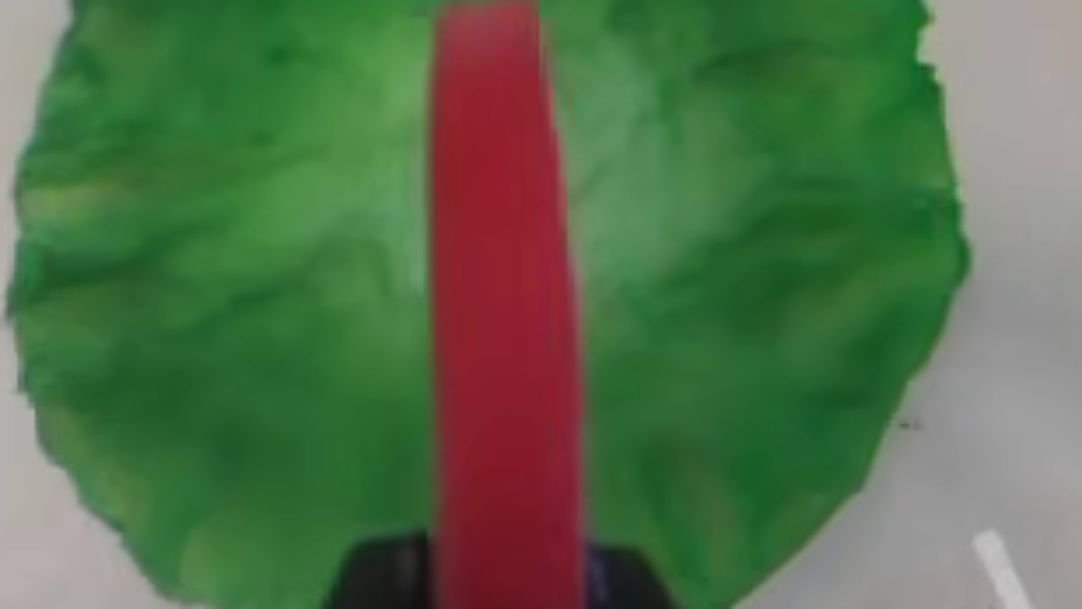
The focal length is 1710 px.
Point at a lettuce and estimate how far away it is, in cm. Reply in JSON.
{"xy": [239, 264], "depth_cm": 21.3}
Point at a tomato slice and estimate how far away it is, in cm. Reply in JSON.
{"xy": [509, 302], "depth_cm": 9.8}
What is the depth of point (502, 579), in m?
0.093
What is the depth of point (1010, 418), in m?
0.244
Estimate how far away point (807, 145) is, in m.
0.217
